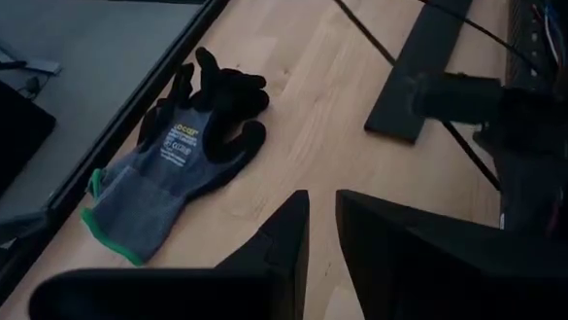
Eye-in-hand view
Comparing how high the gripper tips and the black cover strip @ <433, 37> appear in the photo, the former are lower.
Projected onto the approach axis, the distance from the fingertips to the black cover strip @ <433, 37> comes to 10.7 inches.
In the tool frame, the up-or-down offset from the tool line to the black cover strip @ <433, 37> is 2.2 inches up.
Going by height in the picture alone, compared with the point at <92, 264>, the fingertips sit higher.
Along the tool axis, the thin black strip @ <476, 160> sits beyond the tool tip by 6.1 inches.
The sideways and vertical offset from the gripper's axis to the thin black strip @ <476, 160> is 5.7 inches right and 1.8 inches down.
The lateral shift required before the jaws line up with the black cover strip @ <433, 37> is 5.5 inches right.
